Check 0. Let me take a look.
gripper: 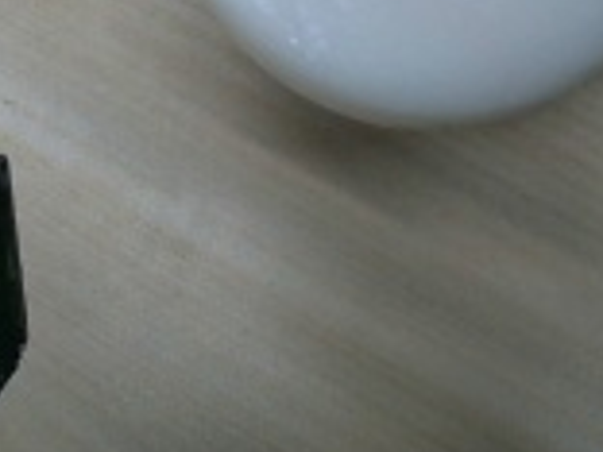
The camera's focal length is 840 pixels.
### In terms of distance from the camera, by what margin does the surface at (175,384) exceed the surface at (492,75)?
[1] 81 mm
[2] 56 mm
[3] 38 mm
[2]

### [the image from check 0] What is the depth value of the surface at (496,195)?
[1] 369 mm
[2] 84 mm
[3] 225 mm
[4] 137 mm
[4]

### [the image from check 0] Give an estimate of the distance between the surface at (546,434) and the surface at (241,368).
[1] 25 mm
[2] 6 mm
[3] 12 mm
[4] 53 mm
[4]

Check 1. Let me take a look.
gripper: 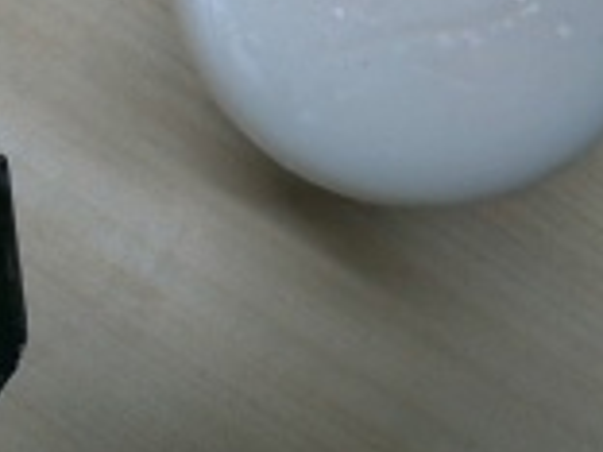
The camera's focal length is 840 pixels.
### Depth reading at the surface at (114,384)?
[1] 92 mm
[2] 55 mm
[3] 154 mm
[3]

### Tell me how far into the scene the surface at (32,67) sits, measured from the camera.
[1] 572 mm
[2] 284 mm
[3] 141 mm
[3]

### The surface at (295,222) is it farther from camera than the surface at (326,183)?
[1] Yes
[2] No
[1]

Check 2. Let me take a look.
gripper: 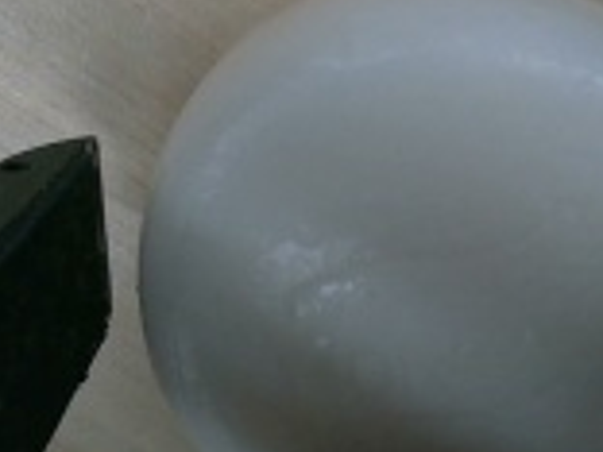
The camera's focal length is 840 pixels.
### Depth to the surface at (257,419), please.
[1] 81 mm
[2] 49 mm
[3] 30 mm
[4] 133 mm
[1]

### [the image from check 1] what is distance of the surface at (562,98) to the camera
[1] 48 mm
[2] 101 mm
[2]

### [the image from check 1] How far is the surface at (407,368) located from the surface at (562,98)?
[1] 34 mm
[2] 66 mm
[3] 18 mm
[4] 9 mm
[2]

